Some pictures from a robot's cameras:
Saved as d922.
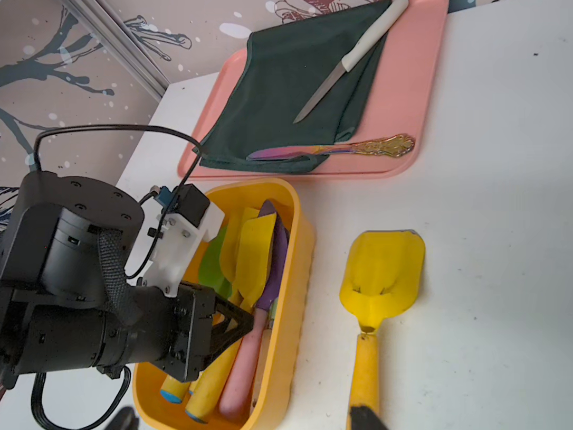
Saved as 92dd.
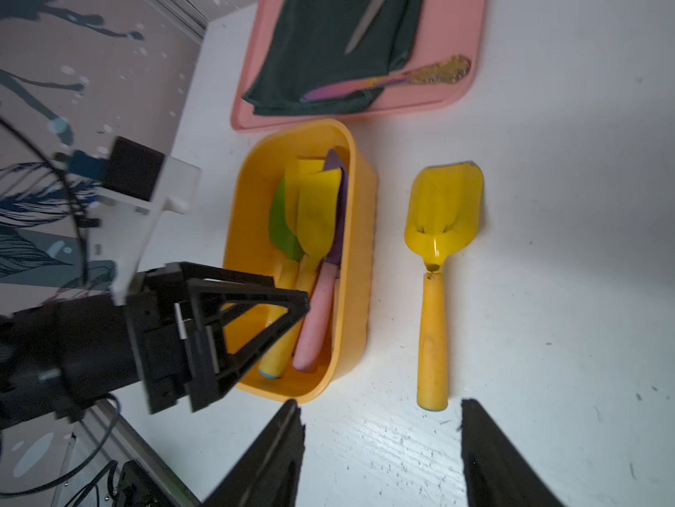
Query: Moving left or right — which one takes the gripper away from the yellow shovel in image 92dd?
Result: Left
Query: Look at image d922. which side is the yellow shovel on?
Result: Right
